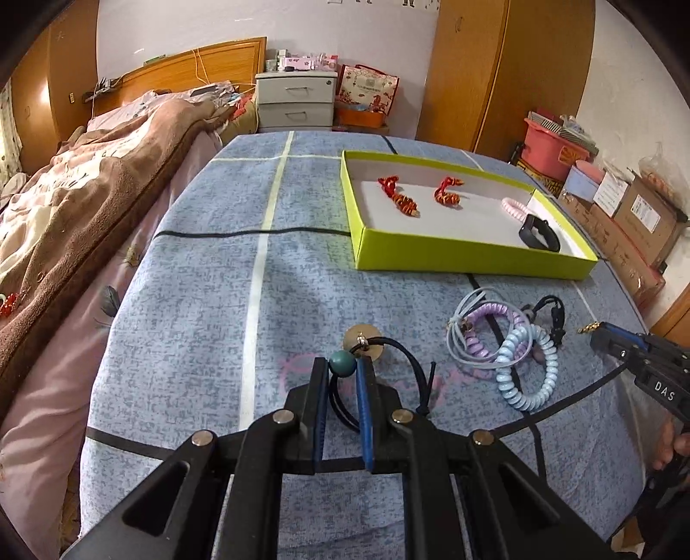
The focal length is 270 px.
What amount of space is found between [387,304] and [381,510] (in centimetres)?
11.7

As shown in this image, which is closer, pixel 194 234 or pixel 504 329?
pixel 504 329

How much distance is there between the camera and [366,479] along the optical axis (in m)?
0.096

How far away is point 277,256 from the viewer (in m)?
0.180

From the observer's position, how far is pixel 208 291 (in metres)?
0.153

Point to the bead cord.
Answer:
[342,363]

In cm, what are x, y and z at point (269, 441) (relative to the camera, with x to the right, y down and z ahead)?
(-1.9, 3.9, 6.2)

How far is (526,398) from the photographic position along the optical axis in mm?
119

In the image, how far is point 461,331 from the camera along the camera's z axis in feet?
0.472

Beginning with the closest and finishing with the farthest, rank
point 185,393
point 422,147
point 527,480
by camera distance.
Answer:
1. point 527,480
2. point 185,393
3. point 422,147

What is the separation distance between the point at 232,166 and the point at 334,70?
140.9cm

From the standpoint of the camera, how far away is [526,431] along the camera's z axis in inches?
4.28

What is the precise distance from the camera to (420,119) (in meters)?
1.450

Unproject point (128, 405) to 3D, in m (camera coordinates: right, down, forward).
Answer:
(-0.114, 0.058, 0.099)

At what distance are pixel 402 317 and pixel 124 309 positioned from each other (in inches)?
7.35

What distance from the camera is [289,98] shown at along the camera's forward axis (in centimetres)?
99.6

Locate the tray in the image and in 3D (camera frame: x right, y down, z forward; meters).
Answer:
[474,254], at (0.095, -0.030, 0.171)

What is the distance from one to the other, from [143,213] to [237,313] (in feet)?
1.448

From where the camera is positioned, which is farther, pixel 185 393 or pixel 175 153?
pixel 175 153
